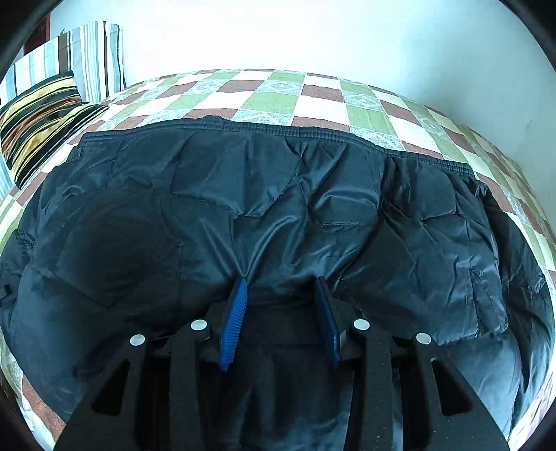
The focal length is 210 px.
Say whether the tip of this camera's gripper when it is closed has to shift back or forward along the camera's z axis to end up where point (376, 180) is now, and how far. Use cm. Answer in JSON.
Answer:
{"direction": "forward", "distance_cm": 3.0}

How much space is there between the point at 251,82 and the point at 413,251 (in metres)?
0.524

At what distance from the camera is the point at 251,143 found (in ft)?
0.524

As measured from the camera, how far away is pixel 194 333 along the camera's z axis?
66 millimetres

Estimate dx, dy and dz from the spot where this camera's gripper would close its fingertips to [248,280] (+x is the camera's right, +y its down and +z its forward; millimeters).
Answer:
(-20, -9, -14)

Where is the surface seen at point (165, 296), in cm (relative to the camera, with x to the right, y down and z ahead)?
(-6.2, 3.5, 9.8)

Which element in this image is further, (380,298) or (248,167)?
(248,167)

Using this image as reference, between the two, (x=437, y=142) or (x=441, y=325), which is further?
(x=437, y=142)

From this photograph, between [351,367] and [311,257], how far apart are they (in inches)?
2.75

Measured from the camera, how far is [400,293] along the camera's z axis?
10.2 centimetres

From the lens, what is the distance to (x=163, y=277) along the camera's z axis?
10.4 cm

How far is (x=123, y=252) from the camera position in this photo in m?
0.103

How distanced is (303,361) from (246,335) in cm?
3.2

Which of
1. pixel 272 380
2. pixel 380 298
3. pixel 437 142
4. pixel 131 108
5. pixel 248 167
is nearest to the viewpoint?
pixel 272 380

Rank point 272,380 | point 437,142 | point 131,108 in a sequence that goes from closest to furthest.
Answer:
point 272,380 < point 437,142 < point 131,108

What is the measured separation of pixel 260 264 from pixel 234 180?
0.061m

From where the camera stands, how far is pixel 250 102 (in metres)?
0.346

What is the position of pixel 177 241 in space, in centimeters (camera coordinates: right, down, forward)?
(-6.2, 0.6, 11.5)

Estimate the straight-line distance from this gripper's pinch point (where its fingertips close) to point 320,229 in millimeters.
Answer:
45

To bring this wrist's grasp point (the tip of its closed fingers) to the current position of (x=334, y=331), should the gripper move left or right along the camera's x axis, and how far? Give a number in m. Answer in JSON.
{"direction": "right", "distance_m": 0.018}

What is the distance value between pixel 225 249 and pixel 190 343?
0.208ft

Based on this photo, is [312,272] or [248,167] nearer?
[312,272]

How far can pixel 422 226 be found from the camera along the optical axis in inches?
4.87

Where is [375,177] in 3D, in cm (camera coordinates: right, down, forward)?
(7.7, -4.5, 16.0)

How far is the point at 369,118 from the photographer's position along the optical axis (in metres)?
0.342

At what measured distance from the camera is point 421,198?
0.460 ft

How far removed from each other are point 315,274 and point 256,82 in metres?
0.515
